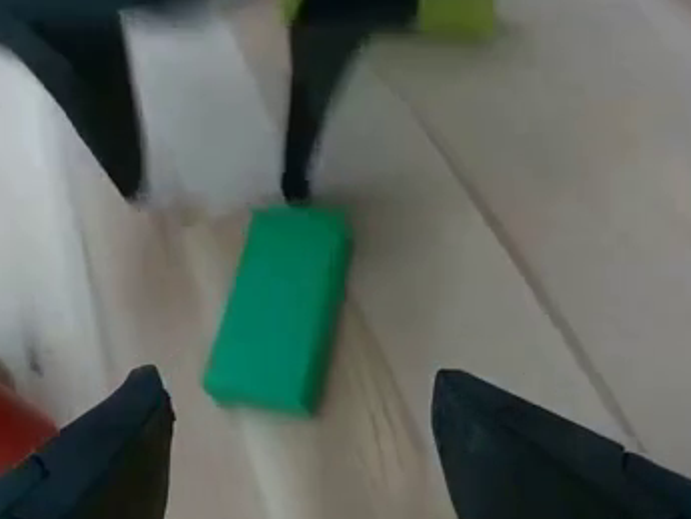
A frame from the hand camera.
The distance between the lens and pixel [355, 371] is 18.2 centimeters.
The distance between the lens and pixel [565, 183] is 20.7 centimeters.
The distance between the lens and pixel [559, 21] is 24.4 centimeters.
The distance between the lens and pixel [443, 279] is 19.5 centimeters.
